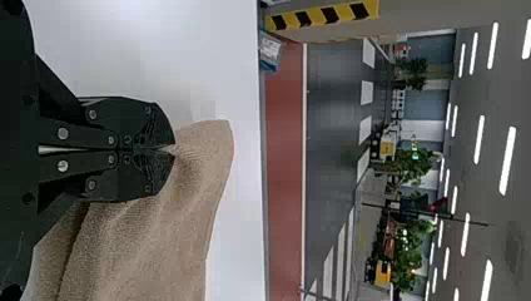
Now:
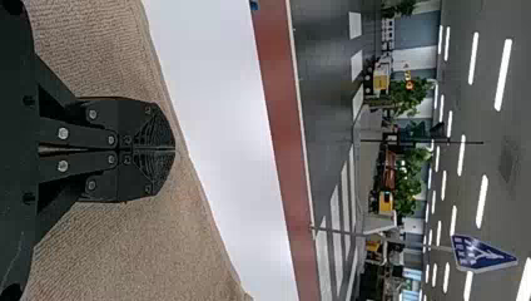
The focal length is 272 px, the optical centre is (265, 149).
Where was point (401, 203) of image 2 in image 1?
[399, 276]
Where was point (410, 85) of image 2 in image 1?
[416, 156]
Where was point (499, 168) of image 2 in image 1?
[503, 254]
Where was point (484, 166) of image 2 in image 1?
[488, 249]
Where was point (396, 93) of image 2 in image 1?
[402, 161]
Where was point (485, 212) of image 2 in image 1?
[489, 300]
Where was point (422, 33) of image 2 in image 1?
[431, 107]
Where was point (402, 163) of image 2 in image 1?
[404, 233]
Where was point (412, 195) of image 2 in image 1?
[412, 269]
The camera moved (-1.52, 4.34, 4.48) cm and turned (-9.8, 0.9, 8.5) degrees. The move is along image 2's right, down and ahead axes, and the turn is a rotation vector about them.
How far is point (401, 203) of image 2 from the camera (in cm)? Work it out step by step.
Same point in image 1: (399, 276)
Lens distortion: small
With the camera's turn undone = (399, 276) rotated by (9.8, -0.9, -8.5) degrees = (399, 203)
Parallax in x = 399 - 401 = -2 px, too small to triangulate
Depth ~ 974.8 cm
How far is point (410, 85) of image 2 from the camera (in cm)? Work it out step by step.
Same point in image 1: (416, 156)
Lens distortion: small
With the camera's turn undone = (416, 156) rotated by (9.8, -0.9, -8.5) degrees = (409, 87)
Parallax in y = 87 - 85 = 2 px, too small to triangulate
Depth ~ 817.1 cm
